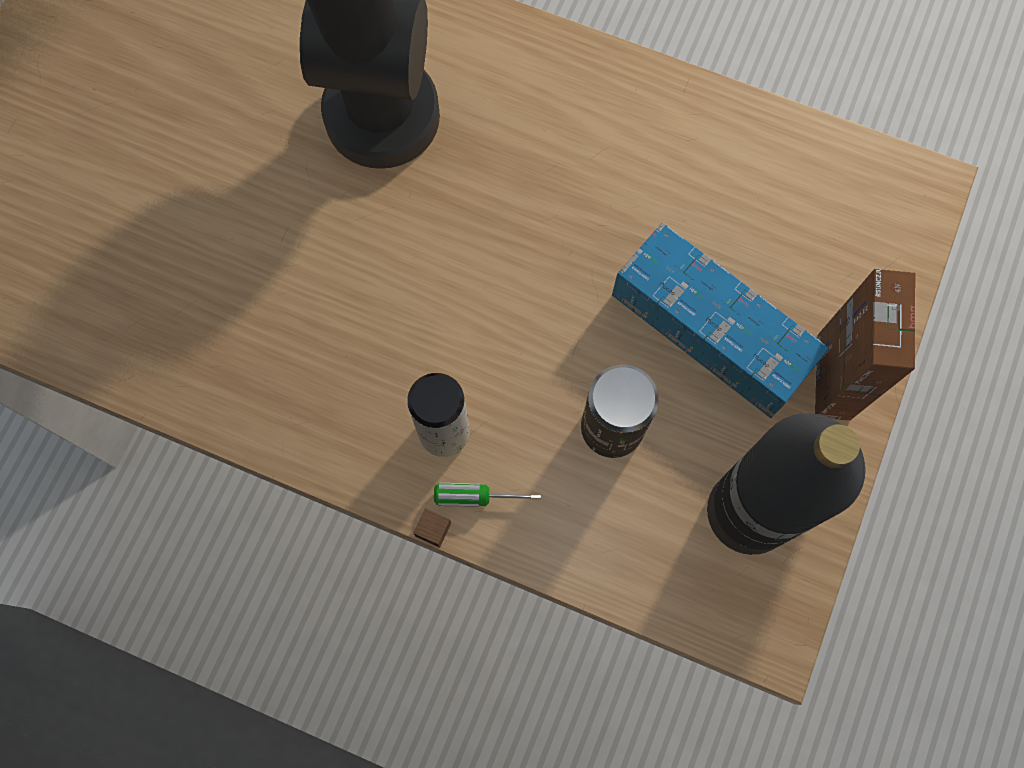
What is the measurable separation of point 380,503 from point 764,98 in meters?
0.63

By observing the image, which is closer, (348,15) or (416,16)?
(348,15)

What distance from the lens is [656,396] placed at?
100.5 cm

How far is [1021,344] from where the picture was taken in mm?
2113

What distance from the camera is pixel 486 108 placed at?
1224 millimetres

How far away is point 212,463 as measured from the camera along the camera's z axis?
2.05 m

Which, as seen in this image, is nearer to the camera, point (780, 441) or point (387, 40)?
point (780, 441)

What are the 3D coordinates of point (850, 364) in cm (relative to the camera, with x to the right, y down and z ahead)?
(31.9, -1.8, 101.2)

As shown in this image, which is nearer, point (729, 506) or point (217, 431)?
point (729, 506)

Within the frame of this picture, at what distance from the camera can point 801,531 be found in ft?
3.06

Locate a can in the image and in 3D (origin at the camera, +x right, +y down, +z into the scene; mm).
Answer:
[618, 410], at (99, 25, 1000)

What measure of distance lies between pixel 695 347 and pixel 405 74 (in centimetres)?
40.0

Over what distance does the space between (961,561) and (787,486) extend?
1.33 meters

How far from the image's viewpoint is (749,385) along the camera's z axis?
109.1cm

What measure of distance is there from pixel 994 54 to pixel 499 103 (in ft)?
5.06

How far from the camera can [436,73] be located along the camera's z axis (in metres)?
1.24

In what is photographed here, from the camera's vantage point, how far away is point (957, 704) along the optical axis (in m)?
1.93

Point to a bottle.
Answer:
(787, 484)

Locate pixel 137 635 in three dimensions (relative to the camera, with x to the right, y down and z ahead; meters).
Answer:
(-0.683, 0.459, 1.958)
